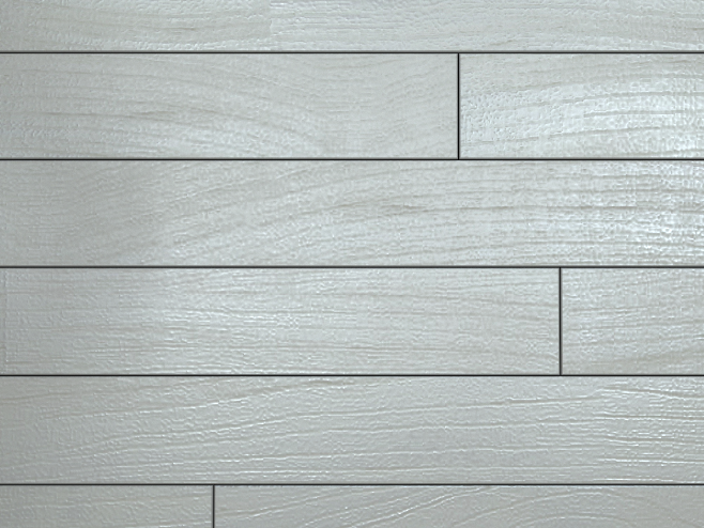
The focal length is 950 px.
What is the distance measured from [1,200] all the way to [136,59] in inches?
9.3

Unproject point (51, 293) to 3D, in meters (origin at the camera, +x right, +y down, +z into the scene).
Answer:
(-0.36, 0.04, 1.17)

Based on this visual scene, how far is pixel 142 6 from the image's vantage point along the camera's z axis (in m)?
1.17

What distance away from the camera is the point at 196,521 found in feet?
3.78

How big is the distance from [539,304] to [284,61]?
1.40 ft

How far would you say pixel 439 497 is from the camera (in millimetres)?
1135

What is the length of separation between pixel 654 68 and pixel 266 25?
0.47 meters

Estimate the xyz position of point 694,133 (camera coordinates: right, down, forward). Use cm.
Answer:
(42, -16, 113)

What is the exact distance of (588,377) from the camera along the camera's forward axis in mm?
1128

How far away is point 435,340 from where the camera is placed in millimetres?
1140

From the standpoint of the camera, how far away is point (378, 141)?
1.15 m

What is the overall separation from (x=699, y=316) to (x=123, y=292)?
2.28 ft

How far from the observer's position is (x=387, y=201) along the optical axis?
1.15m

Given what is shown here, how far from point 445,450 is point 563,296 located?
0.23 m

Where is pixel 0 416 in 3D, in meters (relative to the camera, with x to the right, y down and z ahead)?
(-0.42, 0.18, 1.17)

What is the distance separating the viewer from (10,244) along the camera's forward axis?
46.3 inches

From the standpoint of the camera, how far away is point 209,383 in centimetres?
116

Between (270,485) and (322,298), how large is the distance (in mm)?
234
